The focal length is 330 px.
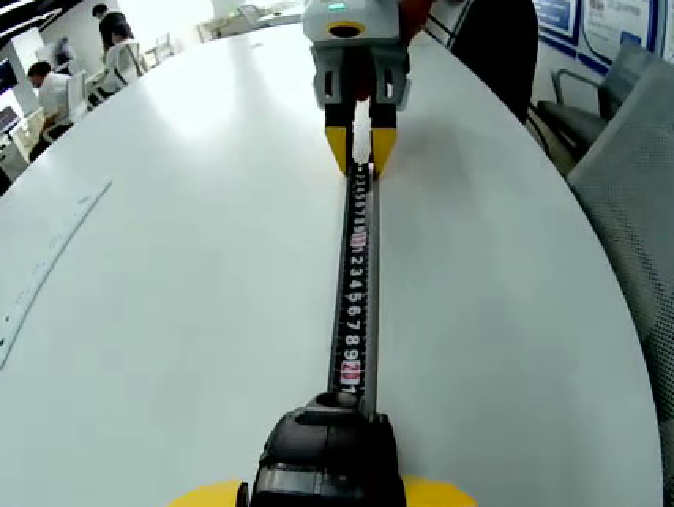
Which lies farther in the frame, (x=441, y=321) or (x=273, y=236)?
(x=273, y=236)

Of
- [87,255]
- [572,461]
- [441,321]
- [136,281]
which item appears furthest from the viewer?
[87,255]

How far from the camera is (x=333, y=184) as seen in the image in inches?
11.94

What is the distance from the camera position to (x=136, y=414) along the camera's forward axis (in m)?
0.17

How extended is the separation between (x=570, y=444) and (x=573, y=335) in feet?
0.24

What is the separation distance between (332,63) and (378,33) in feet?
0.17

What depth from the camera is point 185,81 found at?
808 millimetres

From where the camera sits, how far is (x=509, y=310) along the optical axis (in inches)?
7.59

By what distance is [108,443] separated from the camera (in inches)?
6.23

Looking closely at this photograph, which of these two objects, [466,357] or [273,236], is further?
[273,236]

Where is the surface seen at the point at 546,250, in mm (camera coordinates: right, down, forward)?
(162, -9, 224)

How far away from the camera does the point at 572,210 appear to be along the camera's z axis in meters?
0.25

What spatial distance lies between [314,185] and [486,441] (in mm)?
247

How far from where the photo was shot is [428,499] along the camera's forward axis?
0.244 feet

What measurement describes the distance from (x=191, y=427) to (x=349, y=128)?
0.27 meters

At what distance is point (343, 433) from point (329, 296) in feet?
0.43

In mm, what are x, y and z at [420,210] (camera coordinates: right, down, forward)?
(67, -36, 264)

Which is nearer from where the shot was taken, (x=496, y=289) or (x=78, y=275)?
(x=496, y=289)

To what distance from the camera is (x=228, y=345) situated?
0.658 ft

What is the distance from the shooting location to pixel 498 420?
0.15 metres

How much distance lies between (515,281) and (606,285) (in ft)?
0.28

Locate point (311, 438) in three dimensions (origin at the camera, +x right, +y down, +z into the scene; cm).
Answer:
(-0.8, 5.4, 8.7)

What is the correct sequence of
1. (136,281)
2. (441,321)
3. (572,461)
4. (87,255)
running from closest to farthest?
(572,461) < (441,321) < (136,281) < (87,255)
